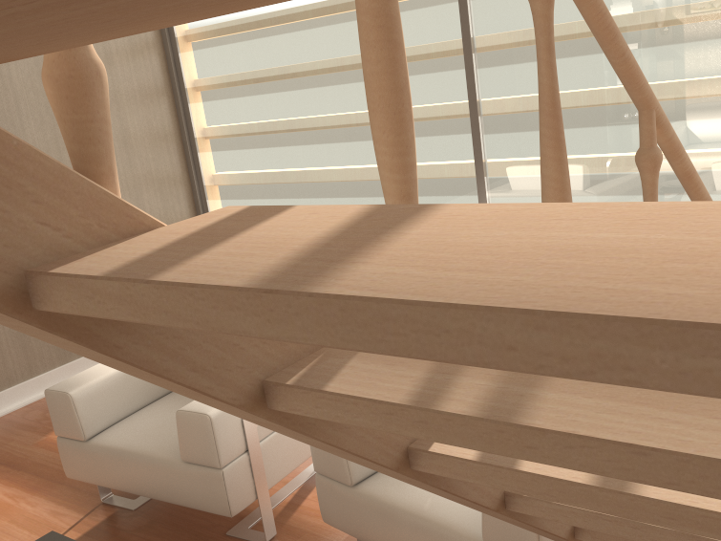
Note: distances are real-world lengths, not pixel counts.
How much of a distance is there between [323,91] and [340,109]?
15 cm

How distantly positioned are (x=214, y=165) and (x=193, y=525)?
291 cm

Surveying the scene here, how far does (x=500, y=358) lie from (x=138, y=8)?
21 centimetres

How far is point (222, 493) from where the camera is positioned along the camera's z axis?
283 cm

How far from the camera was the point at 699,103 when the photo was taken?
3.64 metres

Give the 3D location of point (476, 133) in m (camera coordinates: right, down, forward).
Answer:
(0.58, -0.69, 4.31)

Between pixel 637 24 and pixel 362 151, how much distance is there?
1.65 m

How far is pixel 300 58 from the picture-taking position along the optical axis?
4888 mm

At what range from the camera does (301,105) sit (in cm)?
498

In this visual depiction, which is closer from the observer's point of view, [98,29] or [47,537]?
[98,29]

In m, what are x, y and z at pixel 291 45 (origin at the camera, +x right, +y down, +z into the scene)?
(-0.40, -1.29, 4.90)

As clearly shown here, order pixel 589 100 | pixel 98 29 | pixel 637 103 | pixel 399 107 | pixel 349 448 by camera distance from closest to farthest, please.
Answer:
pixel 98 29 < pixel 349 448 < pixel 399 107 < pixel 637 103 < pixel 589 100

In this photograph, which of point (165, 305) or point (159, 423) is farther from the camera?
point (159, 423)

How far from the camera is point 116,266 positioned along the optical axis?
1.87 feet

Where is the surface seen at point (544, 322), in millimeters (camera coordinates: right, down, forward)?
(77, 22, 355)

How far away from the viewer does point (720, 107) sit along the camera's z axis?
360cm

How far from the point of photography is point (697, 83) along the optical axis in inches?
143

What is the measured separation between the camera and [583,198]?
4.07 meters

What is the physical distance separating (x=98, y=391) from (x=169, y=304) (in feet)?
9.57

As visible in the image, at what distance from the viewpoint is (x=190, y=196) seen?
572 centimetres

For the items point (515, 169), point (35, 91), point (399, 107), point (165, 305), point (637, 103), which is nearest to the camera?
point (165, 305)

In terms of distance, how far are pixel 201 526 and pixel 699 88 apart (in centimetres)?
270

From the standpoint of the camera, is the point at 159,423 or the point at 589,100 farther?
the point at 589,100
